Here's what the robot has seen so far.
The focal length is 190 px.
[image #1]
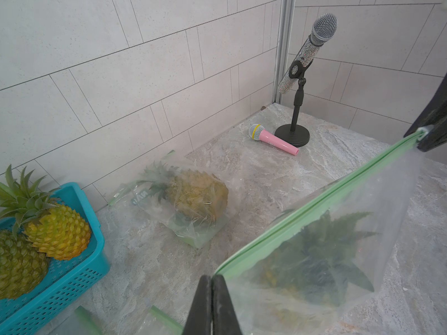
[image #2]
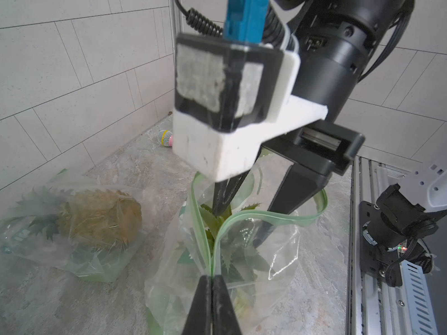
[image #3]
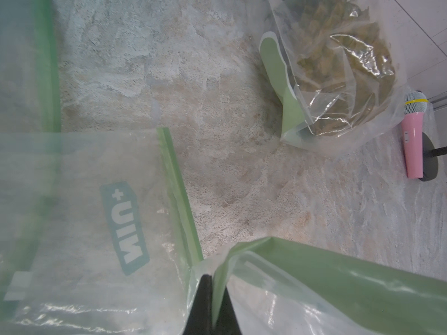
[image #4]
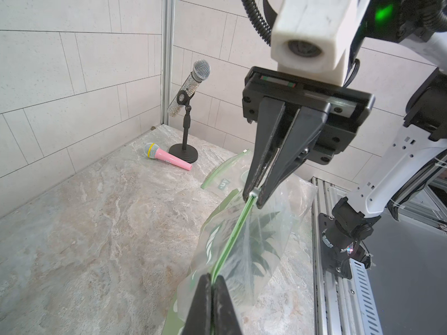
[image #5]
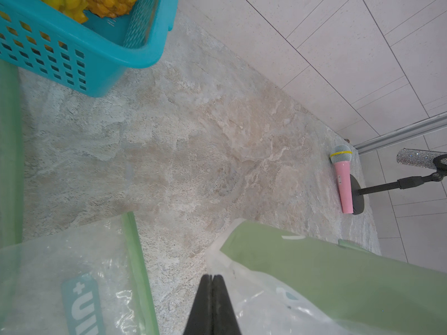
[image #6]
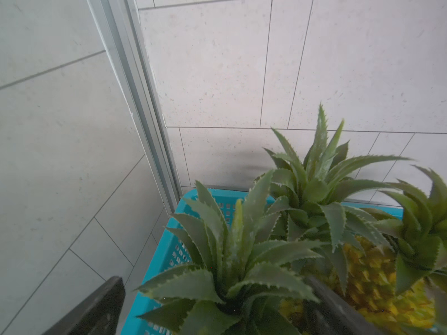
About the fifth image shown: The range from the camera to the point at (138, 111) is 23.3 cm.
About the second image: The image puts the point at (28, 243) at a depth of 36.3 cm.
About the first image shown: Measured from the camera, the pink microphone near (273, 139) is 62.5 cm away.
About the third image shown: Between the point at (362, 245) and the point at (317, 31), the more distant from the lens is the point at (362, 245).
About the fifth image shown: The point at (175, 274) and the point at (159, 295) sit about 2.5 cm from each other.
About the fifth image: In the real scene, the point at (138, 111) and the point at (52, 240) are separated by 15.4 cm, point to point.
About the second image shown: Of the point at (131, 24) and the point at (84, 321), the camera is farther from the point at (131, 24).
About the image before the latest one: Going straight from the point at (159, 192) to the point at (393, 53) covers 56.4 cm.
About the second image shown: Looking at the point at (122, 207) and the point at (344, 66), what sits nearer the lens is the point at (344, 66).
